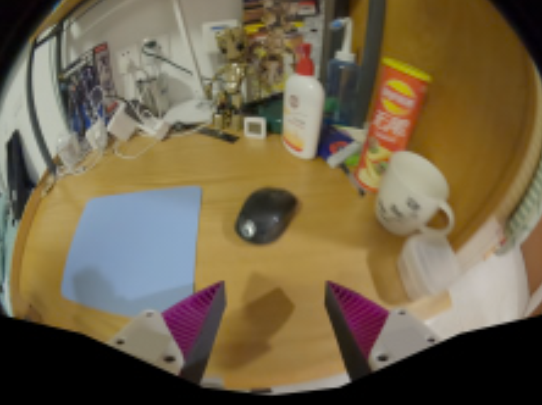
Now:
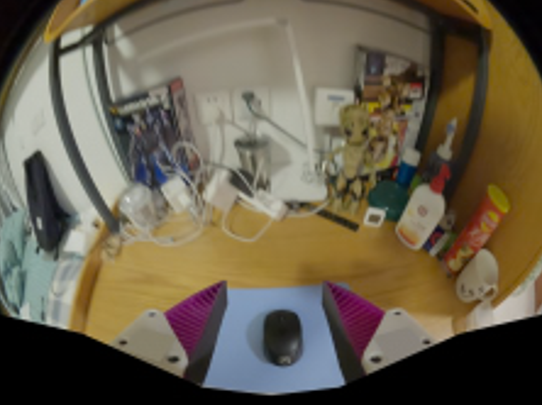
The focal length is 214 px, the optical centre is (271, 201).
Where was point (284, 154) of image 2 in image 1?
[187, 90]
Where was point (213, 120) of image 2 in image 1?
[126, 69]
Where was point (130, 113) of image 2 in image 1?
[69, 76]
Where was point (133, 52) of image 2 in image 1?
[79, 32]
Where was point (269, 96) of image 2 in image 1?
[169, 41]
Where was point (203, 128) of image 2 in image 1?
[121, 77]
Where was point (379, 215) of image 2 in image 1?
[259, 124]
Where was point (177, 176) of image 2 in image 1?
[97, 120]
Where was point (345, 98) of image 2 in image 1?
[228, 26]
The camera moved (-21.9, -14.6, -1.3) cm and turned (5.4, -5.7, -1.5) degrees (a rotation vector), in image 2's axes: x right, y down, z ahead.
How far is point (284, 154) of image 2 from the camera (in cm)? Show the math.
Match in image 1: (187, 90)
Lens distortion: too large to triangulate
Estimated depth ≈ 58.1 cm
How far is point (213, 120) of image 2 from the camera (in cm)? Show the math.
Match in image 1: (126, 69)
Lens distortion: too large to triangulate
Estimated depth ≈ 49.2 cm
